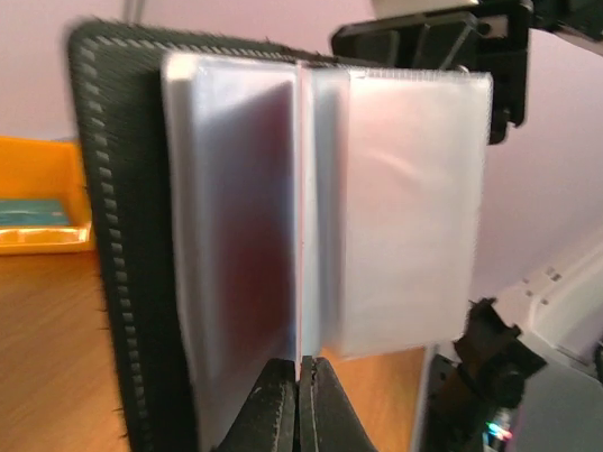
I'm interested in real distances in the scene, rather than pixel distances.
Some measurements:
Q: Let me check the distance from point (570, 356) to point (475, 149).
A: ~79.0 cm
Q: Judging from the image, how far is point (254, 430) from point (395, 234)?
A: ~7.2 cm
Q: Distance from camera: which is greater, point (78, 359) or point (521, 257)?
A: point (521, 257)
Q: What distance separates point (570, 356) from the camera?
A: ~74.7 cm
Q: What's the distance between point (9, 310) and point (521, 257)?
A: ~73.4 cm
